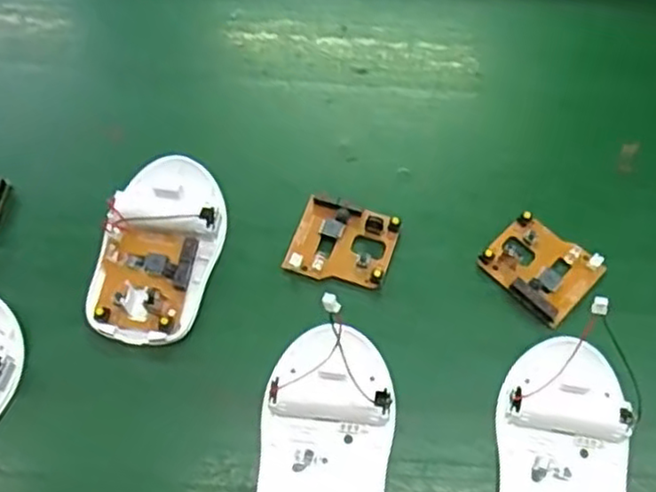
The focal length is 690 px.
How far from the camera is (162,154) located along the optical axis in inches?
14.72

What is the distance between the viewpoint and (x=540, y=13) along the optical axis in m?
0.428

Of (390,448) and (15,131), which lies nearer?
(390,448)

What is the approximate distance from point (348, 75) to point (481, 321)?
0.165 meters

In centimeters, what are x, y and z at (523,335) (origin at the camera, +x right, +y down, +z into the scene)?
(9.4, 4.3, 33.3)

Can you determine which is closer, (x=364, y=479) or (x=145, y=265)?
(x=364, y=479)

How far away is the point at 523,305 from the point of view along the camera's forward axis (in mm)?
338

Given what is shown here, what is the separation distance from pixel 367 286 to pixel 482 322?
2.33 inches

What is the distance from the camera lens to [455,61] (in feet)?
1.343

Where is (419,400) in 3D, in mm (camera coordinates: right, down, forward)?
(43, 72, 322)

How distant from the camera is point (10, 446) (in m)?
0.311

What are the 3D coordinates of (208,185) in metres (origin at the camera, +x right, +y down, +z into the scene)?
(-0.063, -0.032, 0.366)

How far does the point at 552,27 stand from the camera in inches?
16.92

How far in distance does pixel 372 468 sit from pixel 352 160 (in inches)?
6.42

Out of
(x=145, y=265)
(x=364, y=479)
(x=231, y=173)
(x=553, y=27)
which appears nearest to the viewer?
(x=364, y=479)

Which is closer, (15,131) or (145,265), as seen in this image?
(145,265)

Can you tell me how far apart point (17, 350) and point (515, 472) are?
235 mm

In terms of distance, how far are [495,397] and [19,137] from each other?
0.969ft

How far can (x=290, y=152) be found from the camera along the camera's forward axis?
38.1 centimetres

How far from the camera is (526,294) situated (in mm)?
338

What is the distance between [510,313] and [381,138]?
4.76 inches

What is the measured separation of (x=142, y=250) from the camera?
0.344 meters

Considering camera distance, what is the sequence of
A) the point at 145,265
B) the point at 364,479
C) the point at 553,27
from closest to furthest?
the point at 364,479 < the point at 145,265 < the point at 553,27
